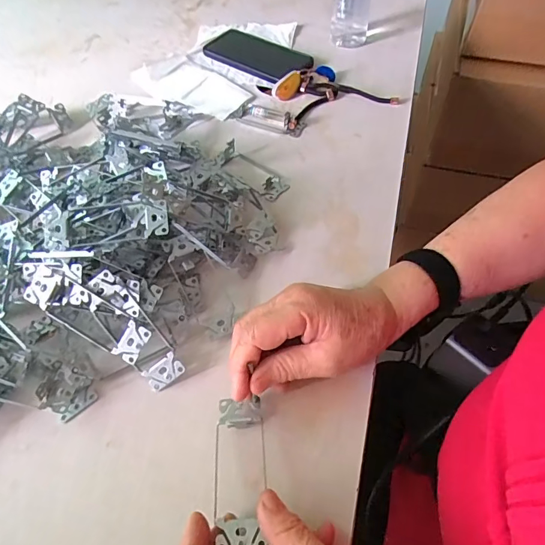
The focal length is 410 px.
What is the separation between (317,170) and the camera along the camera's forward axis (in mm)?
488

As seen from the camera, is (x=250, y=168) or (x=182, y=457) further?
(x=250, y=168)

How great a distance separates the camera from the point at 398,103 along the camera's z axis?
0.548m

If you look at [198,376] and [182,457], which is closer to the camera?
[182,457]

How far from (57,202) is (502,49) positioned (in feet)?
2.411

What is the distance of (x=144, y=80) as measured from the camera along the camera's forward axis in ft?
1.938

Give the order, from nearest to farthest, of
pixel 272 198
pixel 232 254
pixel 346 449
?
pixel 346 449
pixel 232 254
pixel 272 198

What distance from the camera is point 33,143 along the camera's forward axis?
19.66 inches

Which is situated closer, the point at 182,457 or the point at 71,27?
the point at 182,457

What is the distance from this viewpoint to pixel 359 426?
33.0cm

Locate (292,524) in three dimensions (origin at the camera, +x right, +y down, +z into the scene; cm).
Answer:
(1.2, 15.5, 25.4)

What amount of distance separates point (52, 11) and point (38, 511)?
79.4 centimetres

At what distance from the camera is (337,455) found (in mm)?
317

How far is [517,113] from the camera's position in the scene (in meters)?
0.758

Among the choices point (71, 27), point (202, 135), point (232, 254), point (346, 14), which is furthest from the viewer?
point (71, 27)

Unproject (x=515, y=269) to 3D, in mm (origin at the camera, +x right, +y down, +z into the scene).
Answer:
(199, -3, 338)

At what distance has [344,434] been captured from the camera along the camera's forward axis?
12.87 inches

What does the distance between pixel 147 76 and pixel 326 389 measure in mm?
502

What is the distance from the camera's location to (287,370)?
0.310m

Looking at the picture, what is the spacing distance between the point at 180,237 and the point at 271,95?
29.1cm

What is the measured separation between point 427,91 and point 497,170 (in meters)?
0.345

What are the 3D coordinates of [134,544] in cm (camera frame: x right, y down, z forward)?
(-9.6, 18.9, 28.7)

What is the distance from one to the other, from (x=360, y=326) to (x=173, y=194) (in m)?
0.219
